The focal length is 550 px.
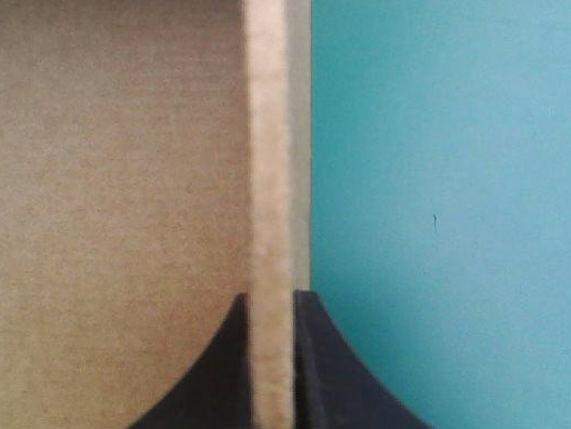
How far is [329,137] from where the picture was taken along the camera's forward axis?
0.421 meters

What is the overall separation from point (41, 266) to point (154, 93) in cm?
6.5

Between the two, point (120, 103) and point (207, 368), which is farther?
point (120, 103)

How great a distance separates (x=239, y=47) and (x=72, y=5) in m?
0.051

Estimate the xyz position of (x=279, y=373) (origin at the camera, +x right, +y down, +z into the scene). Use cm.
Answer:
(-0.1, 2.2, 7.7)

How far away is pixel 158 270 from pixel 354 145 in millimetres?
267

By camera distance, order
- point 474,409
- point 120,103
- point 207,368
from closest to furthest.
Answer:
1. point 207,368
2. point 120,103
3. point 474,409

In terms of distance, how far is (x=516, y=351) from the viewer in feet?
1.133

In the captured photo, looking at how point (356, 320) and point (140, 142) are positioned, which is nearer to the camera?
point (140, 142)

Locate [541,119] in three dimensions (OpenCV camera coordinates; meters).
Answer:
(0.177, -0.066, 0.385)

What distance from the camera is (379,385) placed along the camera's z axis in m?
0.085

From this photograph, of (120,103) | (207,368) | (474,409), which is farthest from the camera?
(474,409)

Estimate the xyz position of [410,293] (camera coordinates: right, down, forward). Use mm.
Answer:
(83, 52, 370)

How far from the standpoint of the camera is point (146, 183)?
16.8 centimetres

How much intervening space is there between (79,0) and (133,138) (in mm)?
43

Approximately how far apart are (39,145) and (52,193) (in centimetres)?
1.5

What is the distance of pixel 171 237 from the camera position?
0.171 m

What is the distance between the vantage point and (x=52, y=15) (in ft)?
0.525

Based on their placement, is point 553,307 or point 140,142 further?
point 553,307

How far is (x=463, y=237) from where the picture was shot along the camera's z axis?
37.4 cm

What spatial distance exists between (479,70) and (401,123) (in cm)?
6.8

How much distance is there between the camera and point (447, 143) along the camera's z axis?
39.6cm

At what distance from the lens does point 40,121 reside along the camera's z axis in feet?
0.542
